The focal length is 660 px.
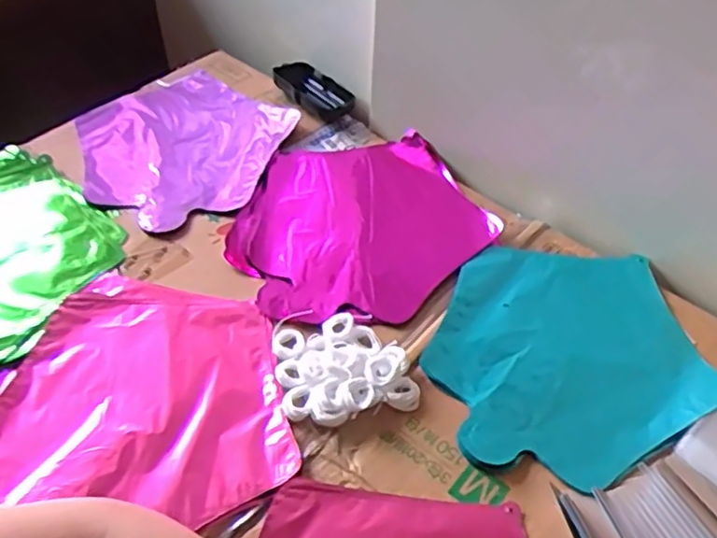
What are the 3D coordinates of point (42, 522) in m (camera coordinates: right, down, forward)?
(-0.157, 0.126, 0.327)

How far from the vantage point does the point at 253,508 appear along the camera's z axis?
0.455 meters

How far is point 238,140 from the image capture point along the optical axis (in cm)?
71.6

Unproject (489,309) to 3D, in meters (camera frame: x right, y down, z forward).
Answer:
(0.115, 0.036, 0.576)

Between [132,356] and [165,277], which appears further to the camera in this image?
[165,277]

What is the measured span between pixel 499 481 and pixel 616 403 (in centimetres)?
12.3

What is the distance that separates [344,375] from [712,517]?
0.906 ft

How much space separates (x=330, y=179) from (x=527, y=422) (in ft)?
1.076

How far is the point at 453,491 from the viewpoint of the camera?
0.468m

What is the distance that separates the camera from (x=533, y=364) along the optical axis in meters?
0.545

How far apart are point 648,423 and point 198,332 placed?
366 millimetres

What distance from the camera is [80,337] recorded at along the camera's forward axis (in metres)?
0.541

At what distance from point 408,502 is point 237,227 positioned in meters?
0.305

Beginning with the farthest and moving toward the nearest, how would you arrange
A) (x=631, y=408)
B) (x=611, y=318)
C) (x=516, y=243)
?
(x=516, y=243), (x=611, y=318), (x=631, y=408)

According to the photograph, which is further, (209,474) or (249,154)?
(249,154)

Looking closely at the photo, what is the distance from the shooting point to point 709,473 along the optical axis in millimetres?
477

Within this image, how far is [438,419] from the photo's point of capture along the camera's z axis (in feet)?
1.647

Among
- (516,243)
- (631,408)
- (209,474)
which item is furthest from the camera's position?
(516,243)

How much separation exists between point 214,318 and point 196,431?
0.105 metres

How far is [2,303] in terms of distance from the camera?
64.3cm

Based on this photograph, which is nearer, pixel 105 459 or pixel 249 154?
pixel 105 459

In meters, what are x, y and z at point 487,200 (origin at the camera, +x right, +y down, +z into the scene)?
(0.137, -0.073, 0.700)

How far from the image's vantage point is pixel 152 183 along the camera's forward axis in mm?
669
